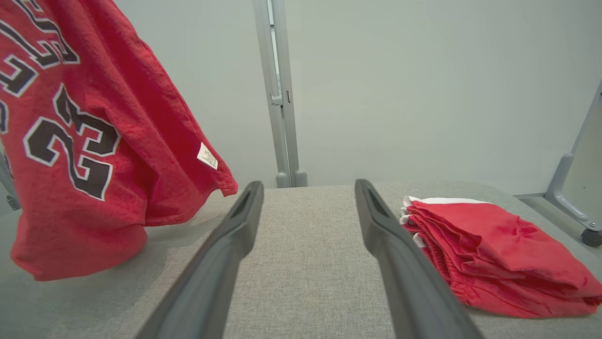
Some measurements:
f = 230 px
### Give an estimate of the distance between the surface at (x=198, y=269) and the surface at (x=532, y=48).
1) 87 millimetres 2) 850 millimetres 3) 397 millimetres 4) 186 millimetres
2) 850 millimetres

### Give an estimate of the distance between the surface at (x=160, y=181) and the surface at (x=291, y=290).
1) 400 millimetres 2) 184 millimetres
2) 184 millimetres

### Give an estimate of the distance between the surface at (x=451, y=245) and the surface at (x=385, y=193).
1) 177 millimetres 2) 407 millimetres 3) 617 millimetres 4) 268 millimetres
1) 177 millimetres

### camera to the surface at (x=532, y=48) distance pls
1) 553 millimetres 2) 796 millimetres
1) 553 millimetres

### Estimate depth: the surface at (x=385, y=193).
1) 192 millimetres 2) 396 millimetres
2) 396 millimetres

